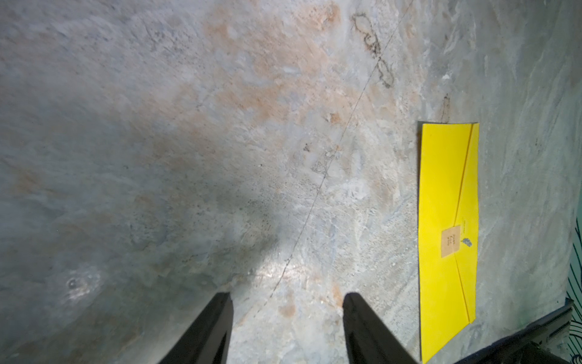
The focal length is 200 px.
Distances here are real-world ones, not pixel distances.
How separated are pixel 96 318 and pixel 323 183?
0.134 meters

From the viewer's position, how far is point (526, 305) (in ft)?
1.089

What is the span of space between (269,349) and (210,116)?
0.137 meters

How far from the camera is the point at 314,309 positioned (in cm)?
14.3

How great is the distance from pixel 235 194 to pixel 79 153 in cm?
6.7

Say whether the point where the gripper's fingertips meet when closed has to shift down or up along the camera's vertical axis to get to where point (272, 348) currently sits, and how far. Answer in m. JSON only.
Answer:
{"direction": "down", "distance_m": 0.047}

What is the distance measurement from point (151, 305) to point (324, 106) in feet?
0.472

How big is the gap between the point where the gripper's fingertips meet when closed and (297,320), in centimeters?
5.5

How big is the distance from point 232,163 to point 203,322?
70 millimetres

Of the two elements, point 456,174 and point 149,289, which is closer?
point 149,289

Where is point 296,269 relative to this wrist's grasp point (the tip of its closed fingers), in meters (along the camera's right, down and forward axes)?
(0.006, 0.002, 0.040)

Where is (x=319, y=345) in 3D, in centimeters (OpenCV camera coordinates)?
(2.3, 10.8, 14.7)

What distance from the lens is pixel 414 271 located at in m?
0.192

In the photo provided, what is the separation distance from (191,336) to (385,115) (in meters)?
0.176

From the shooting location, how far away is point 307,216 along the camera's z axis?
0.136 meters

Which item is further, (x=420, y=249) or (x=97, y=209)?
(x=420, y=249)

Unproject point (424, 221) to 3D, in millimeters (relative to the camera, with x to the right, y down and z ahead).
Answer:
(131, 32, 193)

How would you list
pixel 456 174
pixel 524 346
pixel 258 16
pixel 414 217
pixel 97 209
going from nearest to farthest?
pixel 97 209 → pixel 258 16 → pixel 414 217 → pixel 456 174 → pixel 524 346

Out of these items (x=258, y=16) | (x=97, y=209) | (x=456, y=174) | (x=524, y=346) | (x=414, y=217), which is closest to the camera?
(x=97, y=209)

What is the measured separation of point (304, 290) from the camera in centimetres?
13.8

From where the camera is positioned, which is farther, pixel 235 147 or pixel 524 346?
pixel 524 346

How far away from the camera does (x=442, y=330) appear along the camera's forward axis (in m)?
0.220

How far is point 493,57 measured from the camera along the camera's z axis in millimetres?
233

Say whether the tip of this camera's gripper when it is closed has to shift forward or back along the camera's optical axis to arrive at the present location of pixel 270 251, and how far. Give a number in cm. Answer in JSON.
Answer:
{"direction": "forward", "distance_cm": 3.1}

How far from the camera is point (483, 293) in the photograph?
259 millimetres

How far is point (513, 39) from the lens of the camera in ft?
0.822

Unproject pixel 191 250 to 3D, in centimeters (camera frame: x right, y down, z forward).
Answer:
(-5.0, 3.2, 10.6)
